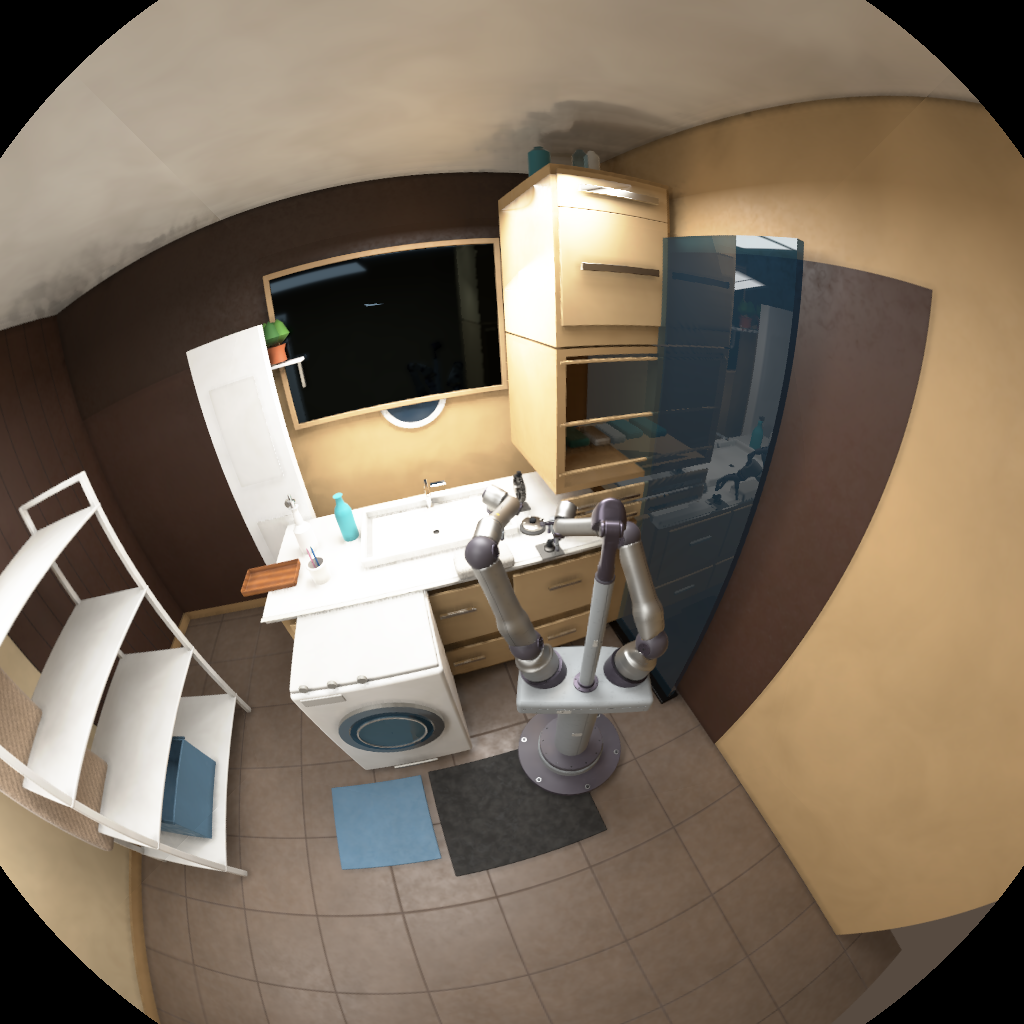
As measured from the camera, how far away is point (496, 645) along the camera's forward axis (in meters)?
1.998

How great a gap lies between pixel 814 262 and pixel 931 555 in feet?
2.925

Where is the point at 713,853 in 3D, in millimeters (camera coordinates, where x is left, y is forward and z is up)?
(-968, 1076, -1641)

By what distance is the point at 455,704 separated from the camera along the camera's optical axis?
1423 millimetres

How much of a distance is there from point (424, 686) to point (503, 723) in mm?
831

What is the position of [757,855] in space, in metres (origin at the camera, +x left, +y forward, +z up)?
(-1.205, 0.989, -1.686)

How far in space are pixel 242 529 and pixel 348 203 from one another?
2.243 m

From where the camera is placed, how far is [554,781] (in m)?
1.516

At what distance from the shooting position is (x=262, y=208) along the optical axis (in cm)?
125.1

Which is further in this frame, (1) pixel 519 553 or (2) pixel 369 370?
(2) pixel 369 370

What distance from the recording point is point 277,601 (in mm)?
1489

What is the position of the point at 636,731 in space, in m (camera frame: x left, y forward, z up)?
(-0.685, 1.743, -1.207)

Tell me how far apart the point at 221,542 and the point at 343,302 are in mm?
1917

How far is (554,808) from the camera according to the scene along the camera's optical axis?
1.418m

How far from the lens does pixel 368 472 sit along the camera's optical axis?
2.355 meters

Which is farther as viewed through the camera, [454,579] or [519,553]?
[519,553]

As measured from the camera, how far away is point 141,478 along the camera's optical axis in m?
1.723

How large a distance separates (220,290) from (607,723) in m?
3.265

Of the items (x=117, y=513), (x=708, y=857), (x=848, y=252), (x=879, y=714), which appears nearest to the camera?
(x=848, y=252)

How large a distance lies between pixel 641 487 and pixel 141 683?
9.624 ft

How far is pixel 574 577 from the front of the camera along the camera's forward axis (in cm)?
188.8

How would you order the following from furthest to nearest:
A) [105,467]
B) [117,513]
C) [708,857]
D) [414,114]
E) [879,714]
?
[117,513]
[105,467]
[708,857]
[414,114]
[879,714]

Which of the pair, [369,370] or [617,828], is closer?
[617,828]
